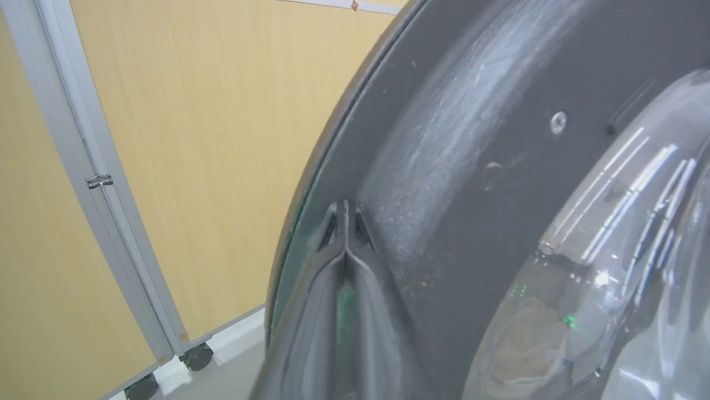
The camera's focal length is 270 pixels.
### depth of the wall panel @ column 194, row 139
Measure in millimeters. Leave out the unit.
502

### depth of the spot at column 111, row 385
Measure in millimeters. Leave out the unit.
532

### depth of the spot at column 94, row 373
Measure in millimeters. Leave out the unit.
506

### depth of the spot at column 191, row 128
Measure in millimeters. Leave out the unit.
493

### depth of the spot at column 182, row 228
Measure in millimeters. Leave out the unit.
539

